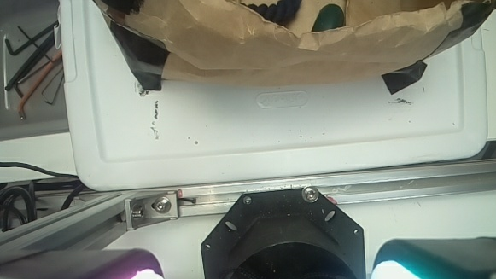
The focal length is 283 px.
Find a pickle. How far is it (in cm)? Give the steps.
Location: (328, 18)
Opposite edges: (315, 20), (343, 13)
Apparent span = √((343 - 315)² + (20 - 13)²) = 29 px
True span ≈ 3.0 cm
Distance = focal length · true span / apparent span = 283 · 3.0 / 29 = 29.3 cm
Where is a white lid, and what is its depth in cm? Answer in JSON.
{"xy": [282, 129], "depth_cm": 29.2}
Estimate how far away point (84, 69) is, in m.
0.284
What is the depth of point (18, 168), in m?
0.326
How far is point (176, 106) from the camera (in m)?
0.291
